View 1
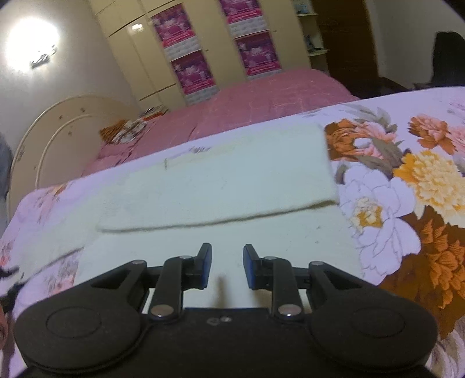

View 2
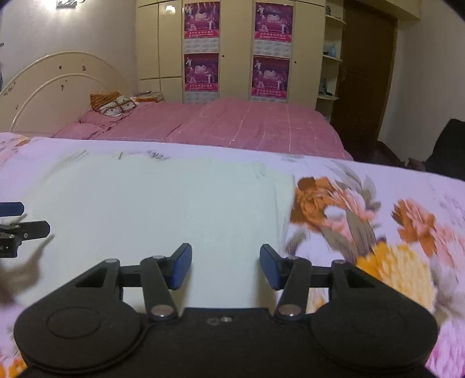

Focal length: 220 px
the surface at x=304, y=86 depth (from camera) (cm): 189
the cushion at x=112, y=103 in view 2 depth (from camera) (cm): 151
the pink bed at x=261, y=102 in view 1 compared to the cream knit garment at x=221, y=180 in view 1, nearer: cream knit garment
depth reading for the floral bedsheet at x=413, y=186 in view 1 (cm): 18
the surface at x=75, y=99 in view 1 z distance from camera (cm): 130
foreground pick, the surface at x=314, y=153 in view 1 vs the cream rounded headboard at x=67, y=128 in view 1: surface at x=314, y=153 in view 1
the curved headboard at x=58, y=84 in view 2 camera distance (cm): 101
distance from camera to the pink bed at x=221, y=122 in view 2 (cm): 119
